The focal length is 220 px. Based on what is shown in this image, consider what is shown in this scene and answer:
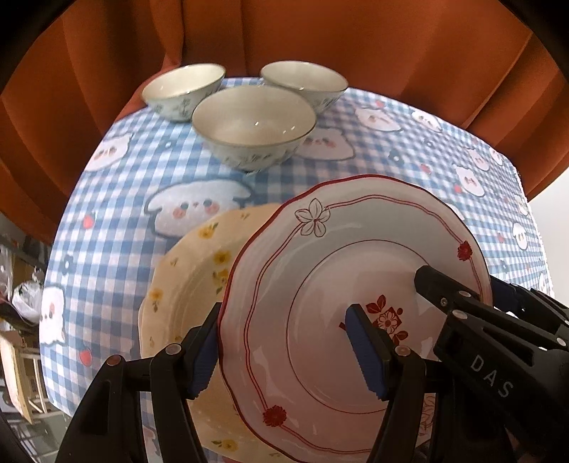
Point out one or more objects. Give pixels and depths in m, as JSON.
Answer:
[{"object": "yellow plate", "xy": [189, 278], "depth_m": 0.148}, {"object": "red-rimmed plate", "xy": [356, 296], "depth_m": 0.130}]

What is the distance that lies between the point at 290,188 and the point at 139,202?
18.0 centimetres

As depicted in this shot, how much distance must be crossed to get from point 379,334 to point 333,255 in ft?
0.19

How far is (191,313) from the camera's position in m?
0.15

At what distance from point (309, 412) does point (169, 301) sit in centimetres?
12.0

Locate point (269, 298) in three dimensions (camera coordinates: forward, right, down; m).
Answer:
(0.114, -0.010, 0.026)

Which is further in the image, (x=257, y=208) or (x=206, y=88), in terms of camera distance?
(x=206, y=88)

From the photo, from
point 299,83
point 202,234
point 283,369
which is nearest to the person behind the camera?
point 283,369

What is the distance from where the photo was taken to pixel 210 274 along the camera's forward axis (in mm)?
159

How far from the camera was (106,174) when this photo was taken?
0.725ft

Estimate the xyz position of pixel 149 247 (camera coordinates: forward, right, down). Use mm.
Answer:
(193, -140, -1)

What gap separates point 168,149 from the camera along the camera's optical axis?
0.25 metres

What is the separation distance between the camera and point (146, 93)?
0.20 metres

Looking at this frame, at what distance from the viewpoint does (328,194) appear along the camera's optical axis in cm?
12.2

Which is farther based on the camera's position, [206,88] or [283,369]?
[206,88]

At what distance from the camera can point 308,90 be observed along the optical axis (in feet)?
0.71

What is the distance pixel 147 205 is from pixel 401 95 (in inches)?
21.71

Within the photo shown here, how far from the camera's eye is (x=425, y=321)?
12.4cm
